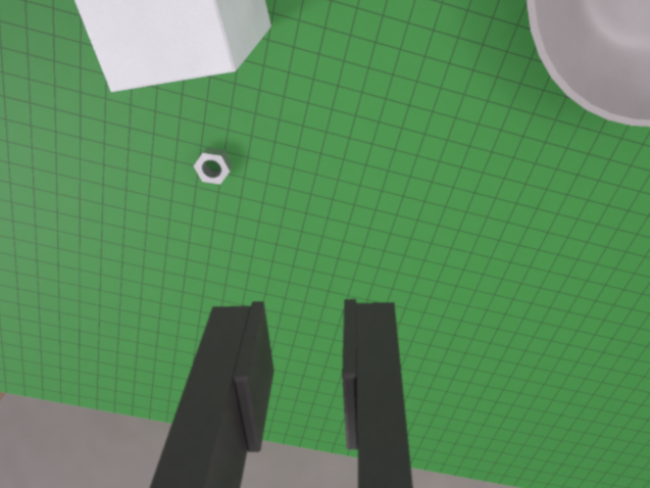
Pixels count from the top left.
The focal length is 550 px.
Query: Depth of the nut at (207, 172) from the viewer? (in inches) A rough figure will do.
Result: Around 12 in.
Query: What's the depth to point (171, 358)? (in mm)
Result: Looks like 374 mm.
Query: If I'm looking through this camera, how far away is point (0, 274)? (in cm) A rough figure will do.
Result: It's roughly 35 cm from the lens.
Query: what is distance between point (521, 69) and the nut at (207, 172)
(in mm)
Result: Somewhere around 167 mm.
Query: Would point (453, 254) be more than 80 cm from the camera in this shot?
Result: Nope.
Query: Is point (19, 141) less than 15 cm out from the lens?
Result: Nope.
